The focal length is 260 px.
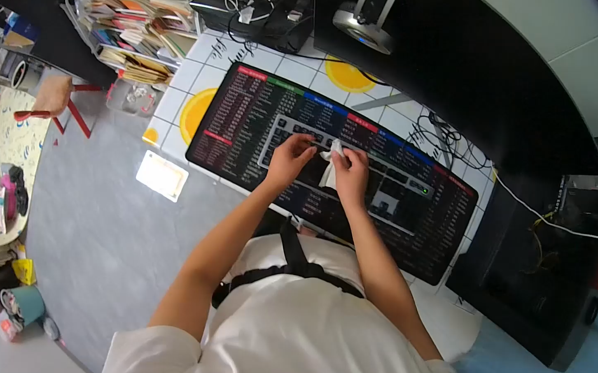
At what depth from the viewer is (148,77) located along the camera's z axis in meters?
0.980

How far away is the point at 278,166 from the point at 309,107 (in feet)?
0.729

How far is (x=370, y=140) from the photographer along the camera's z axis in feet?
1.927

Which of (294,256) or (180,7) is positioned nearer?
(294,256)

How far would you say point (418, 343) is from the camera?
0.880 ft

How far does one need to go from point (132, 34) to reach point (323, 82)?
1023mm

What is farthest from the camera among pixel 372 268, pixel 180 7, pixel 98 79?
pixel 98 79

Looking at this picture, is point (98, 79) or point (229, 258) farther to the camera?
point (98, 79)

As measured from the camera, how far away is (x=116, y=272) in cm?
145.0

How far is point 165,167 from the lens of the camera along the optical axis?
3.707 meters

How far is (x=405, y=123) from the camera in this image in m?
0.589

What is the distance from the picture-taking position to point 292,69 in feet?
1.979

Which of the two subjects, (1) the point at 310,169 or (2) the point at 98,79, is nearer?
(1) the point at 310,169

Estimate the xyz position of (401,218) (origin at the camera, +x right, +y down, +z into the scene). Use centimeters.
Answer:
(25.0, 7.4, 58.2)

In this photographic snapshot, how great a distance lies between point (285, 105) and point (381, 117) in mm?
239

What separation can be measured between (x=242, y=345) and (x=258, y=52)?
0.658 metres

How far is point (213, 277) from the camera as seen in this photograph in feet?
1.117

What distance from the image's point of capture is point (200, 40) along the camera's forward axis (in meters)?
0.621

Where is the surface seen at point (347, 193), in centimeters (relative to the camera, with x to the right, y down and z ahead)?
(8.4, 1.2, 43.6)

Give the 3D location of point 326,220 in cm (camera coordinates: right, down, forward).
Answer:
(6.5, 8.0, 59.5)

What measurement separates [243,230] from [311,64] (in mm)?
457

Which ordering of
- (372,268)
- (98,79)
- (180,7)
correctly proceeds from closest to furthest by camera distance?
(372,268) < (180,7) < (98,79)

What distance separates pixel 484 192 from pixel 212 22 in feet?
2.853
